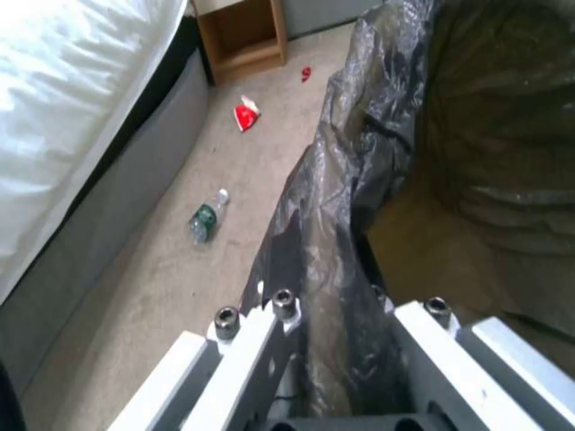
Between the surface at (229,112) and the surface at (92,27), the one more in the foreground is the surface at (92,27).
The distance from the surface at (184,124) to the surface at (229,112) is 25 centimetres.
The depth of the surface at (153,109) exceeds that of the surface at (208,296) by 39 centimetres.
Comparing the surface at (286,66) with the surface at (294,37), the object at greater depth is the surface at (294,37).
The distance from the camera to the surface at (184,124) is 119 centimetres.
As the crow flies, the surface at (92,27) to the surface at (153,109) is 33 centimetres.
